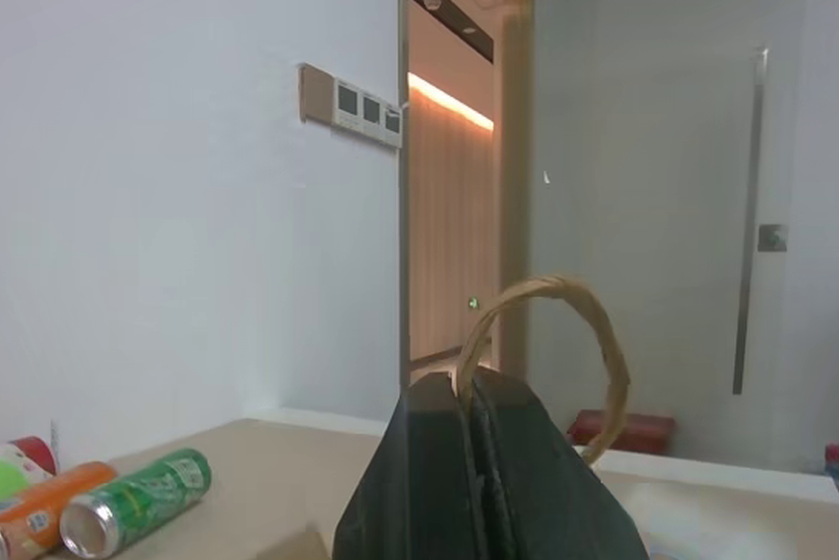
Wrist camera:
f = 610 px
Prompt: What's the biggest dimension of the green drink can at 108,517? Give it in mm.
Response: 144 mm

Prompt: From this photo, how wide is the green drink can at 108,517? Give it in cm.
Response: 5.5 cm

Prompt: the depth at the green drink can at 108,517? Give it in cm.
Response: 48.7 cm

